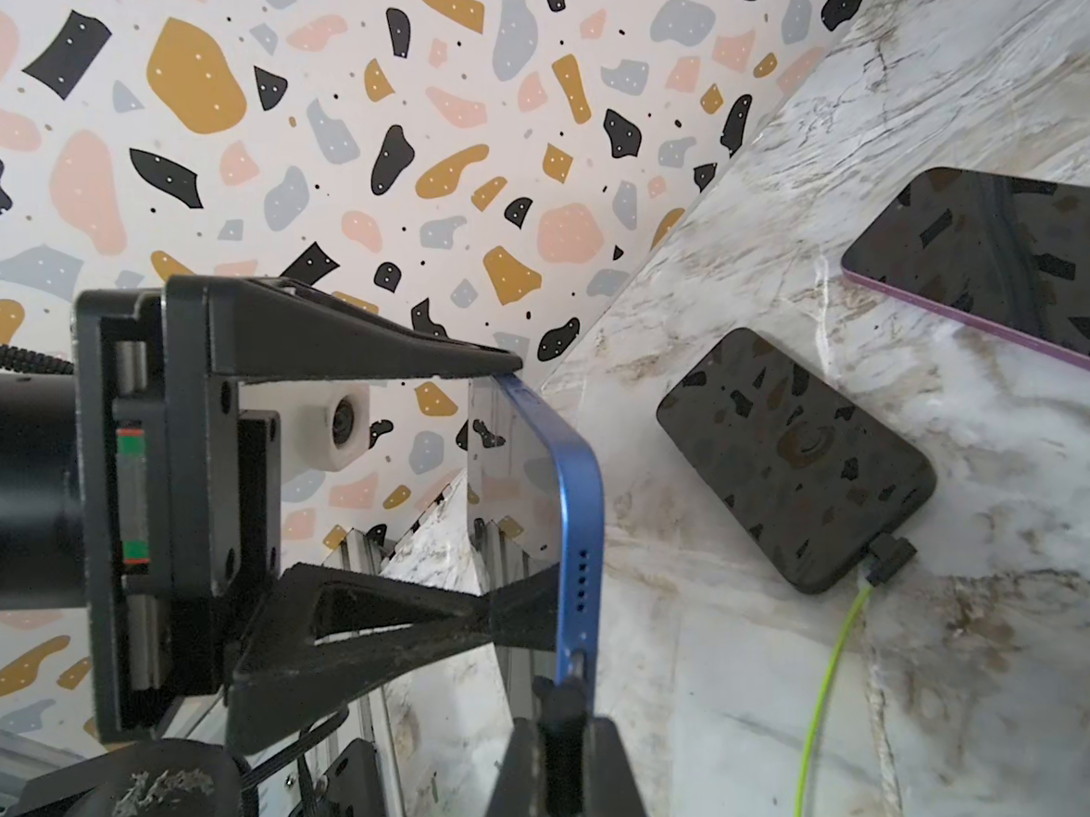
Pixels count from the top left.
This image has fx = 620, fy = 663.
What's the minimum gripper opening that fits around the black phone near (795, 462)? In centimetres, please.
Somewhere near 7.1 cm.
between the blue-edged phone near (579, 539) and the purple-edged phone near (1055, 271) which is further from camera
Farther: the purple-edged phone
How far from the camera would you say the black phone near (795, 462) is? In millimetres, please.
It's 282 mm away.
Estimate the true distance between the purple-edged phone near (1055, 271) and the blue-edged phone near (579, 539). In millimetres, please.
The distance is about 258 mm.
